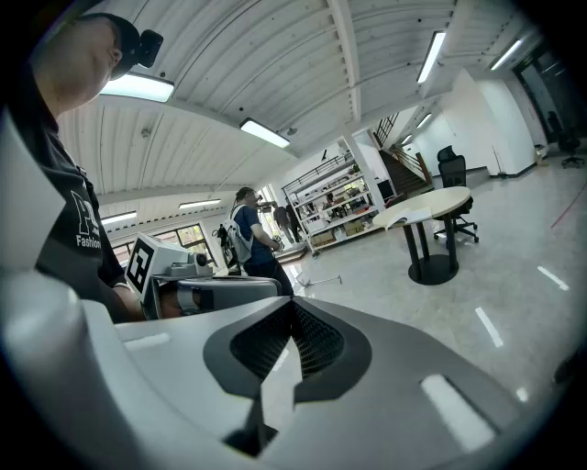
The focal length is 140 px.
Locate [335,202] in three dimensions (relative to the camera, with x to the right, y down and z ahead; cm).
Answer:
(102.7, -74.5, 336.9)

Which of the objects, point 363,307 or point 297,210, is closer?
point 363,307

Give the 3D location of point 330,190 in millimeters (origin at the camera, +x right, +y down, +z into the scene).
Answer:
(938, -1076, 3446)

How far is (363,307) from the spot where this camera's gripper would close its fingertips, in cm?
153.0

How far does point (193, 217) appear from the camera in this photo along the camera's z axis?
176.07 inches

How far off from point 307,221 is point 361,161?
2147mm

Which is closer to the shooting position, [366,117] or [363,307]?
[363,307]

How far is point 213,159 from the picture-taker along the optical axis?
7.858ft

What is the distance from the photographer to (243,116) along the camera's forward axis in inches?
67.37

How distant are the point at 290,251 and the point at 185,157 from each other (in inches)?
151.01

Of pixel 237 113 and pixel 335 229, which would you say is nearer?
pixel 237 113

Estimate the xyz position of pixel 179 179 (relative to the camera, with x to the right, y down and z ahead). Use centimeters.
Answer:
(-246.9, -112.7, 236.6)

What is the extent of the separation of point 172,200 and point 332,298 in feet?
14.101

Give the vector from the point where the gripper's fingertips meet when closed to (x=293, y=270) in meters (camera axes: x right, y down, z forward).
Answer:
(-0.004, 0.889, 3.220)

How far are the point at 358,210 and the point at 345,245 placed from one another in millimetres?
935

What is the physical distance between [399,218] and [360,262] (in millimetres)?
1520

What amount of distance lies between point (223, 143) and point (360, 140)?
9044 millimetres

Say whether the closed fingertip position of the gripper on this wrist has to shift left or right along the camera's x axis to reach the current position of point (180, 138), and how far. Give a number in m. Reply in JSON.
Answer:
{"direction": "left", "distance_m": 1.687}

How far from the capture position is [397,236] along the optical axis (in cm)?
238.7

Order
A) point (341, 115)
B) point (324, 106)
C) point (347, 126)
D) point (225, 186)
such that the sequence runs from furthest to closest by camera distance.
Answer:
1. point (225, 186)
2. point (347, 126)
3. point (341, 115)
4. point (324, 106)

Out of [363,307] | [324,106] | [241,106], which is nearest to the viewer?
[363,307]

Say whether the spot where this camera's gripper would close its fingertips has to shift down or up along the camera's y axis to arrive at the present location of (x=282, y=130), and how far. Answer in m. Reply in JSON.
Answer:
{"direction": "up", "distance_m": 2.149}

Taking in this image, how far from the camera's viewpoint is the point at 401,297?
1.077 m

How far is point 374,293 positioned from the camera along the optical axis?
1349 millimetres

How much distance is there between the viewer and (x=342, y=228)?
11.201ft

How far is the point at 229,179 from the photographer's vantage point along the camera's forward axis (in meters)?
3.579

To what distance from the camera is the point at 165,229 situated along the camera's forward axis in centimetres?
368.0
